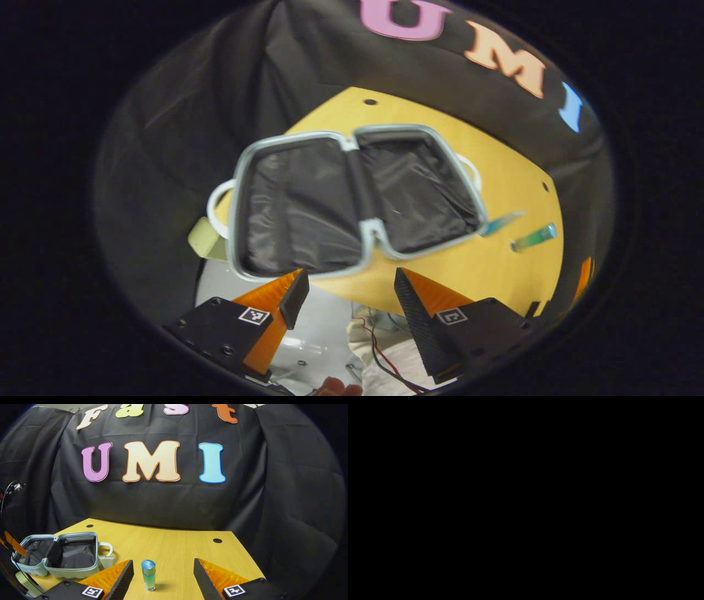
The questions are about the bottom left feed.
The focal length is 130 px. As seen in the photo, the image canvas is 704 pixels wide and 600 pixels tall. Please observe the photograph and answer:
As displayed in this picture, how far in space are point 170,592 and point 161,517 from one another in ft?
1.73

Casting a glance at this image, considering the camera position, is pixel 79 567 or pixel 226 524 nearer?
pixel 79 567

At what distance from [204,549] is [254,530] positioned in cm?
54.2

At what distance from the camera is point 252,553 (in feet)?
2.54

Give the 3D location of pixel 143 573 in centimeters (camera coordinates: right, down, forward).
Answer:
(-7.7, 21.3, 26.5)

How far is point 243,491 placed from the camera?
0.75 metres

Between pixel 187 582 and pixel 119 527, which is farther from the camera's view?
pixel 119 527

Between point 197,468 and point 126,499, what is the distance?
0.49 metres

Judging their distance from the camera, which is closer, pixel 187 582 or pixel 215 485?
pixel 187 582

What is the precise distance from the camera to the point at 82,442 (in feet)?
2.12

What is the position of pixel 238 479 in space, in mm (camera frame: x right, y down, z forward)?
(440, -177, 734)

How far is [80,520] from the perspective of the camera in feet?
2.55

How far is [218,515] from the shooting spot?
76.4 cm

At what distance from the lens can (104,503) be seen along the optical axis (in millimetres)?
735

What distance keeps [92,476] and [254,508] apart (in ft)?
3.85

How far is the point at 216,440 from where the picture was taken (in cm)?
70.8

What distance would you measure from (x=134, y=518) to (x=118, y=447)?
0.56 m

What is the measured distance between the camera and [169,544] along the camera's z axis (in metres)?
0.59

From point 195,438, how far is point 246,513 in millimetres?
680

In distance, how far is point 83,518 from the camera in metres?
0.78

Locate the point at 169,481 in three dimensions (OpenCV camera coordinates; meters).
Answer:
(-0.025, -0.138, 0.724)
